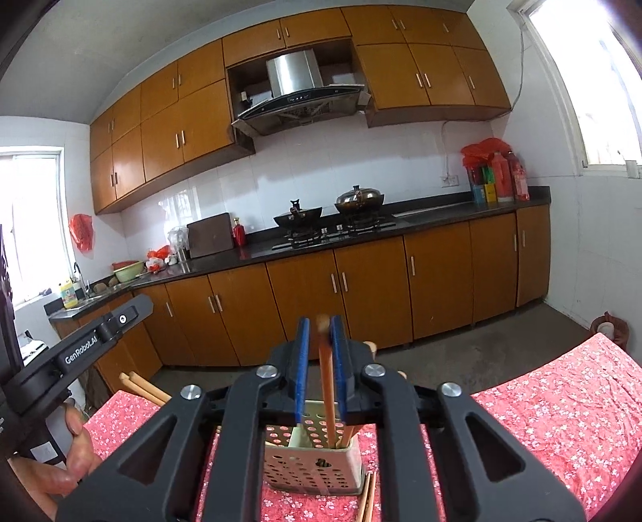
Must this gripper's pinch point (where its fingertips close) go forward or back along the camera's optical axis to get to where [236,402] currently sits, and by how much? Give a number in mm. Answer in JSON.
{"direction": "back", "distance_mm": 71}

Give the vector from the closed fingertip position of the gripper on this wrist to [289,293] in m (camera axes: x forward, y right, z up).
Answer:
(1.189, -0.168, -0.140)

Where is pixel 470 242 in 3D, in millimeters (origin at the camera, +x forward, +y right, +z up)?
(1189, 832, 102)

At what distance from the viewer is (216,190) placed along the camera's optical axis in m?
1.773

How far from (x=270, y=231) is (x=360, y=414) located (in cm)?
178.6

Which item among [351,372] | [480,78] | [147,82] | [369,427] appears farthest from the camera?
[147,82]

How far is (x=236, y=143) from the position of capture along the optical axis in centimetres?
137.0

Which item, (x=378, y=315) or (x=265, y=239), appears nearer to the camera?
(x=378, y=315)

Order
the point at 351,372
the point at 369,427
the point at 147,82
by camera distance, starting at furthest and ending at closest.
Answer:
1. the point at 147,82
2. the point at 369,427
3. the point at 351,372

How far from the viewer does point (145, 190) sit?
1566 millimetres

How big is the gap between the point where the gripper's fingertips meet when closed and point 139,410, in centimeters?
56.1

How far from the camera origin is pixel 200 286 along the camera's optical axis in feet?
4.406

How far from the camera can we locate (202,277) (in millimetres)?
1330

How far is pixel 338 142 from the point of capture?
163.6 centimetres

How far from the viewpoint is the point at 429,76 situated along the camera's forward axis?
3.770ft

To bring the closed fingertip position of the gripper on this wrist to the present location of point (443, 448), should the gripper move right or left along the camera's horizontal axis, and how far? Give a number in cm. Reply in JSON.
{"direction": "right", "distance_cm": 3.2}

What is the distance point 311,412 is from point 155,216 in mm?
2287

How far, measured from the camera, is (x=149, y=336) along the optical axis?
148.5 centimetres

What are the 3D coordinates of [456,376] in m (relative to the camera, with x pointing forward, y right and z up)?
(1.020, 0.688, -0.584)

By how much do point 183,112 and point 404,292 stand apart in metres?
1.849

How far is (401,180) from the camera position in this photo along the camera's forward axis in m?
1.662

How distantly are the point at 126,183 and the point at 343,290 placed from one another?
1.816 meters

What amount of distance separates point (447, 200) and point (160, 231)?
241.1 cm

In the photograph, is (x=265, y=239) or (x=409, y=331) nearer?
(x=409, y=331)

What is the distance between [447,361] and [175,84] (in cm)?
255.8

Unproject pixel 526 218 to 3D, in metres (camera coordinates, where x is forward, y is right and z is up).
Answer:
(1.115, 1.267, 0.259)

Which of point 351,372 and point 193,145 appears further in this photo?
point 193,145
